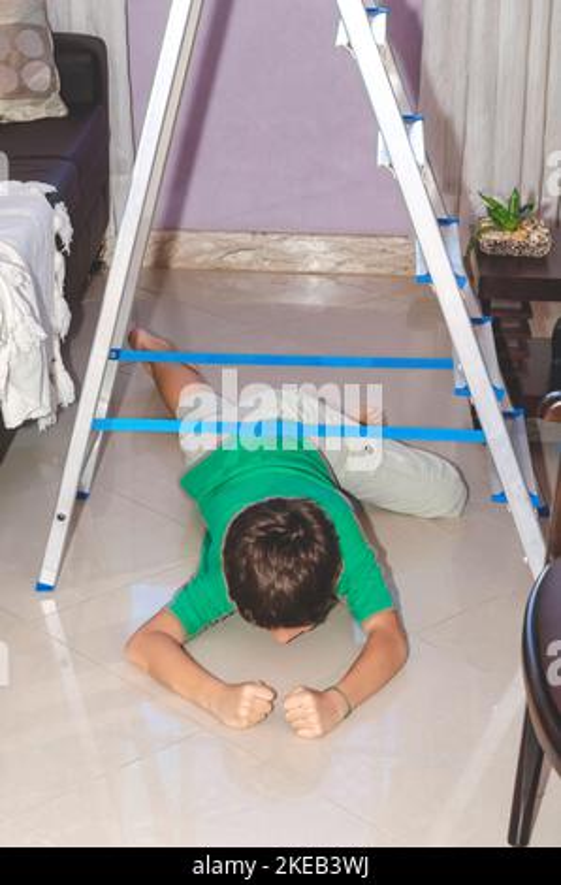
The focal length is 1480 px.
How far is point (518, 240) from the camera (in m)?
3.652
